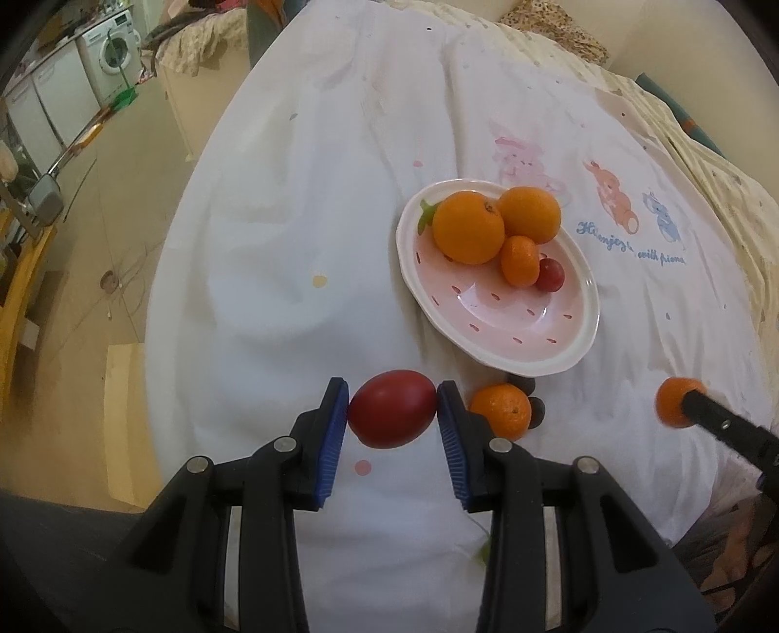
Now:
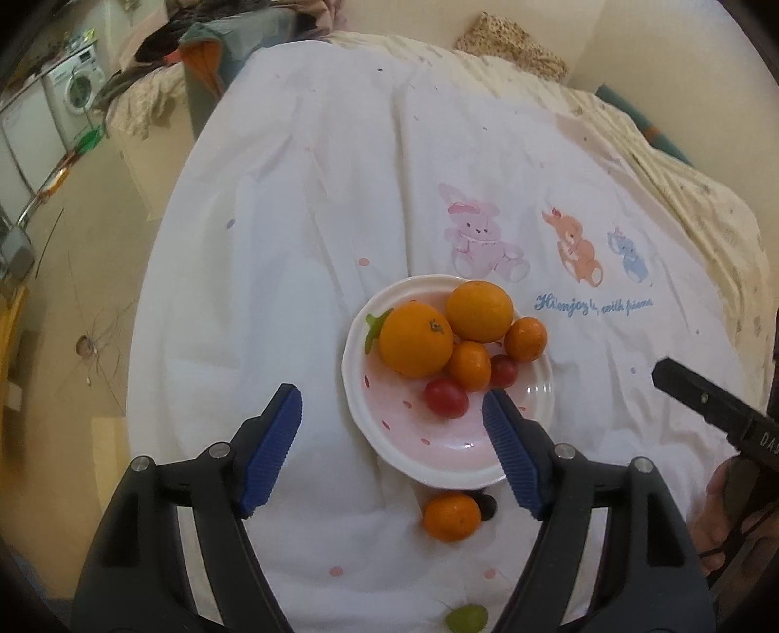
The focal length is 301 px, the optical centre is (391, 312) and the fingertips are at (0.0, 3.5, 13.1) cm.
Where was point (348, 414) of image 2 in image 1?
[399, 281]
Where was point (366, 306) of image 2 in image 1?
[421, 192]
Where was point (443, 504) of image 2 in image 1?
[491, 393]
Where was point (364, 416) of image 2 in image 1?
[417, 284]
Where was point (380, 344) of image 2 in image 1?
[432, 228]
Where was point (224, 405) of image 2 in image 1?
[276, 260]
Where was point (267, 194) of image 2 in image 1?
[329, 101]
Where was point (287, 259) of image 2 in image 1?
[345, 151]
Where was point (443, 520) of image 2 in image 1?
[494, 406]
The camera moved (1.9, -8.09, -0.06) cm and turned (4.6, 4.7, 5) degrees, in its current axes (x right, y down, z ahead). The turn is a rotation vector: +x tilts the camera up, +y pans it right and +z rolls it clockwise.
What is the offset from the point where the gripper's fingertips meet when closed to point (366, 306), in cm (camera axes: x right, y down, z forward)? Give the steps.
In image 1: (421, 192)
Lens distortion: too large to triangulate
Depth by eye ~ 25.7 cm
Right of the camera = (x - centre x) * depth / focal length = (366 - 391) * 25.7 / 301 = -2.1 cm
Down from the camera = (y - centre y) * depth / focal length = (306 - 312) * 25.7 / 301 = -0.5 cm
From the fingertips = (right, down, depth) - fingertips = (-2.1, -0.5, 25.7) - (0.0, 3.5, 13.1) = (-2.1, -4.0, 12.6) cm
Between the fingers? no
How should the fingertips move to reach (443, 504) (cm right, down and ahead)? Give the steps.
In image 1: (491, 393)
Lens distortion: too large to triangulate
Depth by eye ~ 18.8 cm
Right of the camera ~ 3.8 cm
Down from the camera ~ 14.2 cm
From the fingertips = (right, down, depth) - fingertips = (3.8, 14.2, 18.8) - (0.0, 3.5, 13.1) = (3.8, 10.7, 5.7) cm
Between the fingers? no
